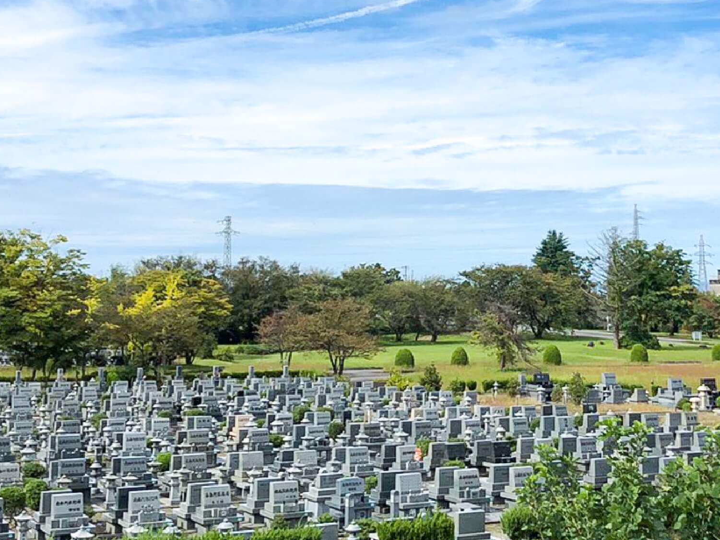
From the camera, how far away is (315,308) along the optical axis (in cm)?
7120

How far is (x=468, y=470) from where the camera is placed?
772 inches

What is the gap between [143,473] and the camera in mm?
20842

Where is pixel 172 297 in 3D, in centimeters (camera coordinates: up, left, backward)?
(-156, 1059, -5871)

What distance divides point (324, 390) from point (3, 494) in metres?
21.5

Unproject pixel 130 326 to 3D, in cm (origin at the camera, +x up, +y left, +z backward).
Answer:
(-268, 1092, -4934)

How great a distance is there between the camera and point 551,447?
8.32 meters

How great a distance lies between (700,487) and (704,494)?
0.48ft

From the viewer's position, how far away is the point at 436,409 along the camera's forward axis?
33.1 meters

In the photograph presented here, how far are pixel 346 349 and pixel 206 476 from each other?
28876 mm

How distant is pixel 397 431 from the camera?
2724 cm

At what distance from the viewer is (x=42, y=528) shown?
1665 centimetres

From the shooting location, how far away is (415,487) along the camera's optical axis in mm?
18926

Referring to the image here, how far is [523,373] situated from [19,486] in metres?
31.7

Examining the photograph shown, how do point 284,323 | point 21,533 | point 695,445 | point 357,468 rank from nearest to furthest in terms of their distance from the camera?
point 21,533
point 357,468
point 695,445
point 284,323

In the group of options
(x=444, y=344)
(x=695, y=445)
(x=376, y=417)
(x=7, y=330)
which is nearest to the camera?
(x=695, y=445)

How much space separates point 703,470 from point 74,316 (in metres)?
44.8

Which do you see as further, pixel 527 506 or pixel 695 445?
pixel 695 445

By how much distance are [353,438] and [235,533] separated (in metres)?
13.1

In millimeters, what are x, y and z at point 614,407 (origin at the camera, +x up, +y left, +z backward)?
(-5072, -9366, -37759)

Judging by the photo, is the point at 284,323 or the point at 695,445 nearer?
the point at 695,445

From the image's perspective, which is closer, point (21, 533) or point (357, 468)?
point (21, 533)

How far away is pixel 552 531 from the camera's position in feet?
26.5
